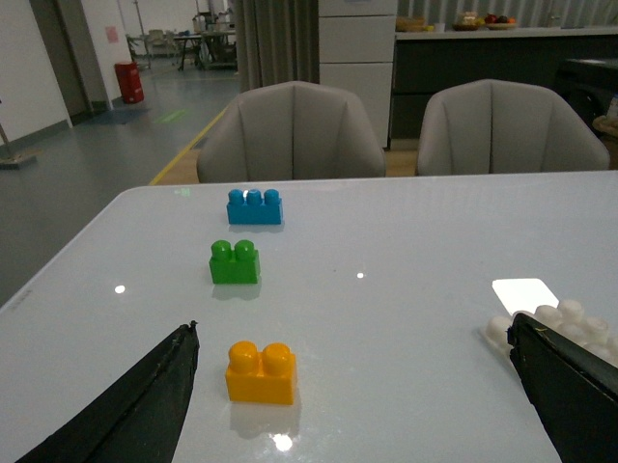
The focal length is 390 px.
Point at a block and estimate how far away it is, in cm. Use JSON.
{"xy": [258, 376], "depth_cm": 35.6}
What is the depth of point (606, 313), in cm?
46.7
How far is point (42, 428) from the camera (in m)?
0.362
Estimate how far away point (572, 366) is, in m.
0.078
